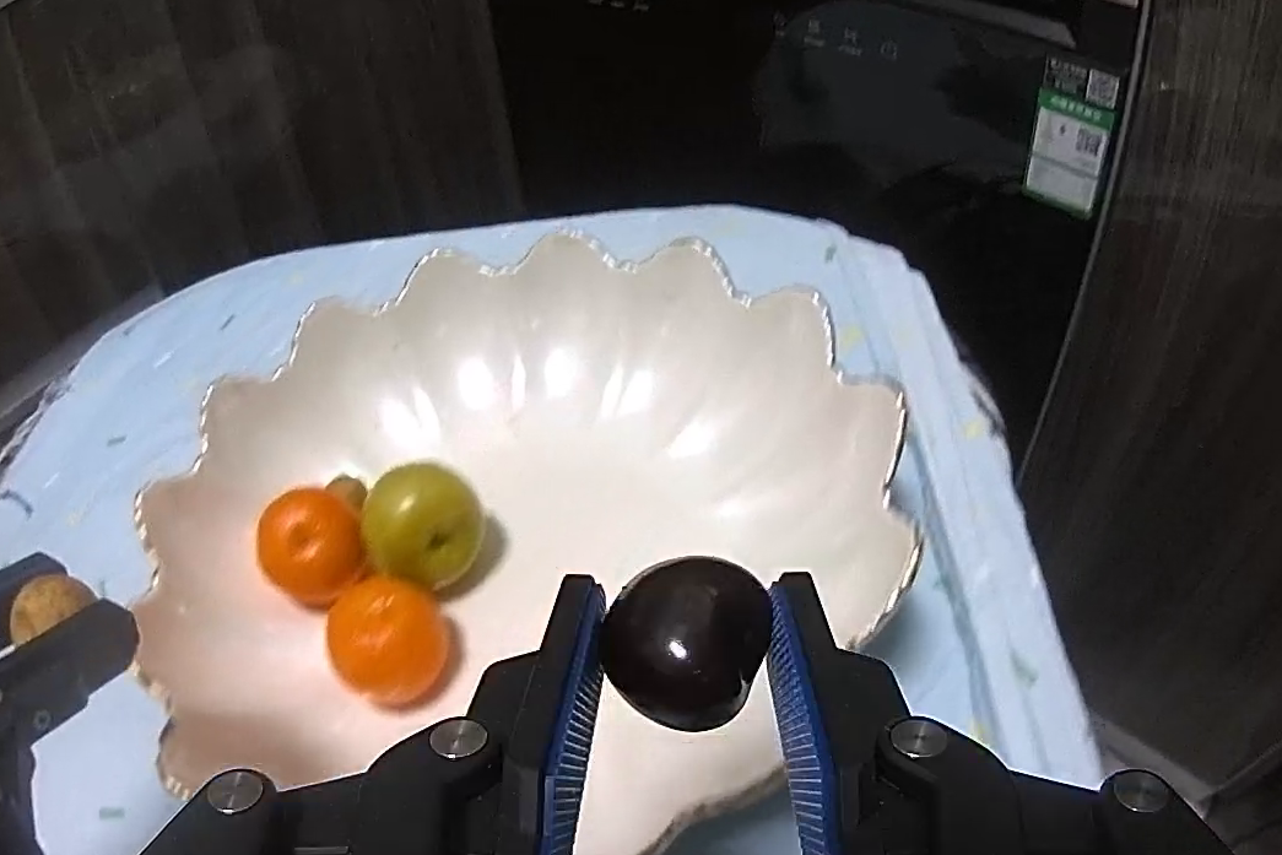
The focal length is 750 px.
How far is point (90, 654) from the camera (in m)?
0.12
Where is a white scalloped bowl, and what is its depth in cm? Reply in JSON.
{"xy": [628, 417], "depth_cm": 32.6}
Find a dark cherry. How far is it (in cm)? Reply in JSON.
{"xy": [683, 645], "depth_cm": 10.1}
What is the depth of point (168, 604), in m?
0.22
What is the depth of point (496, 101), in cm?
74.0
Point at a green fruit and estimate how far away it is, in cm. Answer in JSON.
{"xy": [417, 518], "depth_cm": 25.0}
